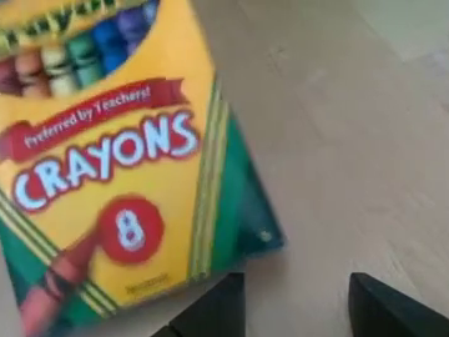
(1) Need the left-right offset of the yellow-and-green crayon box near [91, 162] wrt the fingertips. (in centimeters) No need to be exact. Return JSON. Count right as positive.
Solution: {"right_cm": -5}
